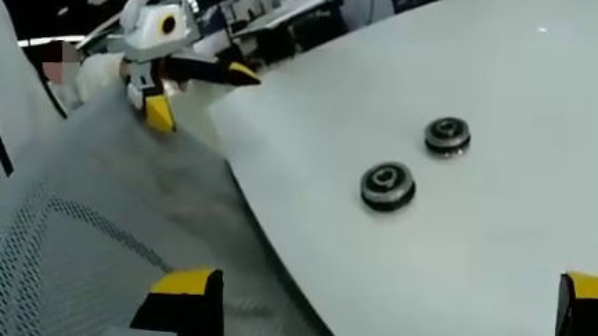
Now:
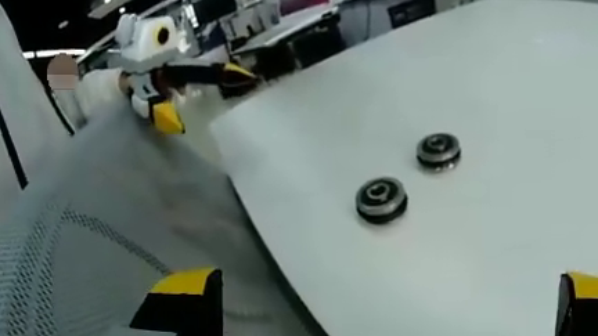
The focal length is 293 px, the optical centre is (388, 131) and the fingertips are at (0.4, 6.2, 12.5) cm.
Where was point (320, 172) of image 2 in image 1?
[322, 156]
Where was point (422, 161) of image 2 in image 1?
[431, 145]
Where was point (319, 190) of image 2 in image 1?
[321, 176]
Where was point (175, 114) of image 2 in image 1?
[167, 109]
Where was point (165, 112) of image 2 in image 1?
[157, 107]
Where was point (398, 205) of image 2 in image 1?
[405, 192]
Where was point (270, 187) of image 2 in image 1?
[271, 173]
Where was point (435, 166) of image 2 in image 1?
[443, 152]
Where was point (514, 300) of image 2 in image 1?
[519, 294]
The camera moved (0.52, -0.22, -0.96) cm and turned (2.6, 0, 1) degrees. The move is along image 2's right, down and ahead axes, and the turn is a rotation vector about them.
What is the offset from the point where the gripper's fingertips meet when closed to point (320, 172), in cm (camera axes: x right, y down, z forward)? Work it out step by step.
Same point in image 1: (322, 156)
Lens distortion: small
Corrected for the turn = (322, 156) rotated by (-2.6, 0, -1) degrees = (322, 171)
Parallax in x = 322 - 320 = 2 px, too small to triangulate
Depth by eye: about 31.9 cm
Right of the camera: about -7.6 cm
Down from the camera: about 4.5 cm
Offset = (right, down, depth) - fingertips = (-7.6, 4.5, 31.9) - (0.4, 6.2, 12.5) = (-8.0, -1.7, 19.4) cm
If I closed now, would that point be between the fingertips? no
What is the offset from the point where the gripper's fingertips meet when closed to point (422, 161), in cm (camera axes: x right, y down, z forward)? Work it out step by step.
Same point in image 1: (431, 145)
Lens distortion: small
Corrected for the turn = (431, 145) rotated by (-2.6, 0, -1) degrees = (431, 158)
Parallax in x = 431 - 422 = 9 px, too small to triangulate
Depth by eye: about 27.4 cm
Right of the camera = (x - centre x) * depth / focal length = (422 - 388) * 27.4 / 293 = 3.2 cm
Down from the camera = (y - centre y) * depth / focal length = (161 - 131) * 27.4 / 293 = 2.8 cm
Offset = (right, down, depth) - fingertips = (3.2, 2.8, 27.4) - (0.4, 6.2, 12.5) = (2.8, -3.4, 14.9) cm
If I closed now, would that point be between the fingertips? no
